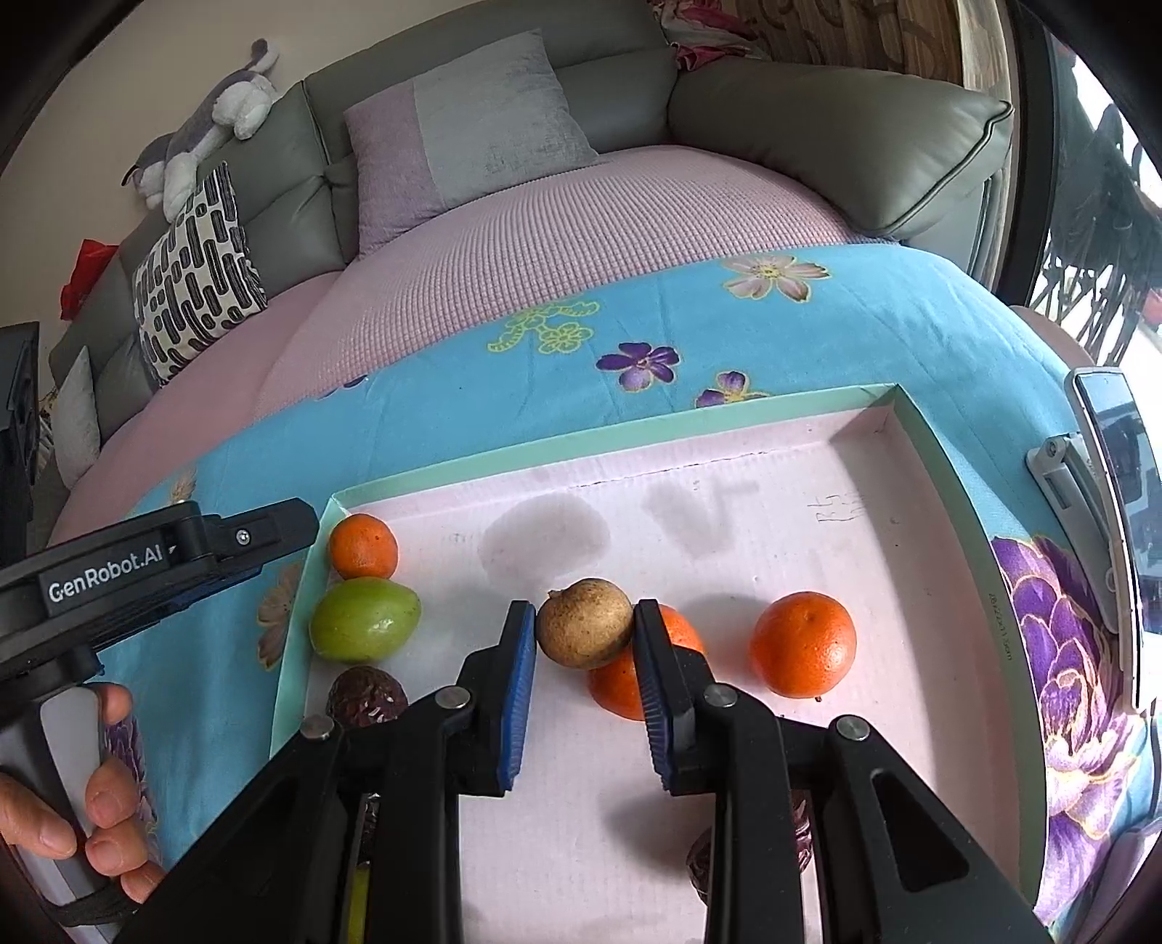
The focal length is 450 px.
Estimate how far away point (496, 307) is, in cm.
36.9
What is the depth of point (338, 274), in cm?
76.7
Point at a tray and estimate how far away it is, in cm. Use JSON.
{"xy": [716, 513], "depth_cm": 18.2}
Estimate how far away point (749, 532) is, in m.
0.173
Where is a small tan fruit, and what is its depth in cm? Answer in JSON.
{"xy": [587, 621], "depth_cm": 10.9}
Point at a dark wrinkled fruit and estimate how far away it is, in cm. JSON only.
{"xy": [364, 696], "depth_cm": 14.7}
